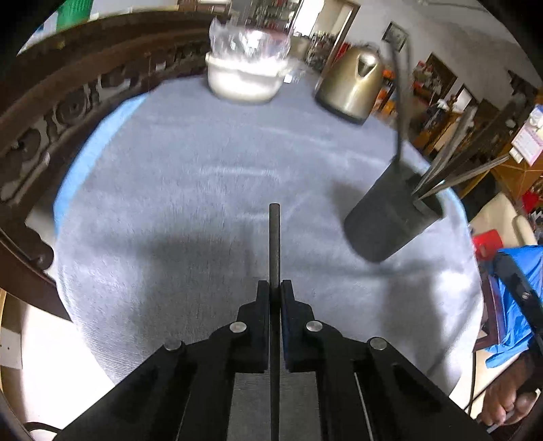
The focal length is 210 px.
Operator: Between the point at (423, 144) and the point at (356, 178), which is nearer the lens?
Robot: the point at (356, 178)
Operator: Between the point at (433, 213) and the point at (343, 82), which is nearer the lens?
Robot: the point at (433, 213)
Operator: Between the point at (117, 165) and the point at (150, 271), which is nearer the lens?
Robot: the point at (150, 271)
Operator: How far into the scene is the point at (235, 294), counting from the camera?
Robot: 16.6 centimeters
